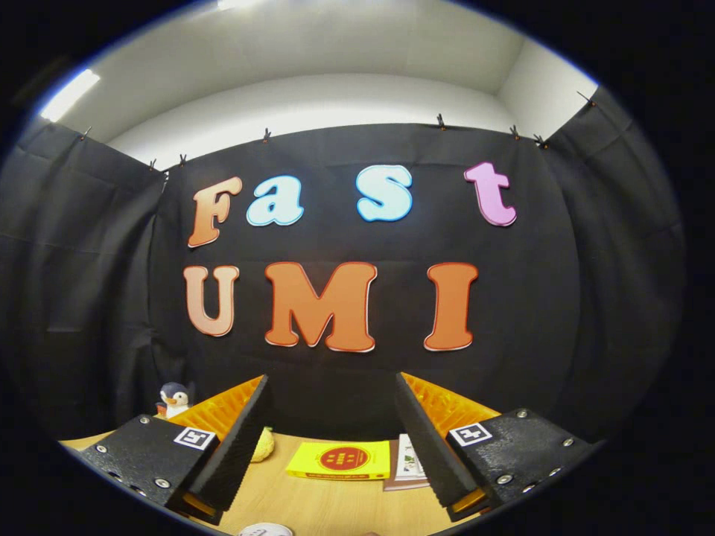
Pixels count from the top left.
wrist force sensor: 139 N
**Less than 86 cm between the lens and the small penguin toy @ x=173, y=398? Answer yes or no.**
Yes.

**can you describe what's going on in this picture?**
it's a fisheye view past two gripper fingers toward a wooden surface with a few small items on it, including a penguin figure. behind that hangs a dark cloth backdrop with big colourful letters spelling out two words. nothing is being held between the fingers.

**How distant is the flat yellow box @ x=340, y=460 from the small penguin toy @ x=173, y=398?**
About 52.5 cm.

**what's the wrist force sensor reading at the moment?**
the wrist force sensor is reading 139 N.

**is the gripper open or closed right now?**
the gripper is open, with a wide gap between its two fingers.

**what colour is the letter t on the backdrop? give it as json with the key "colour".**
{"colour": "pink"}

